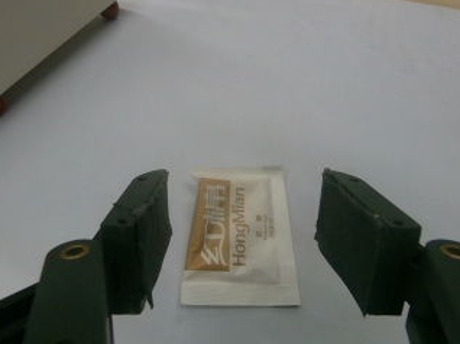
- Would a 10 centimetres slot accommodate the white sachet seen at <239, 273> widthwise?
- Yes.
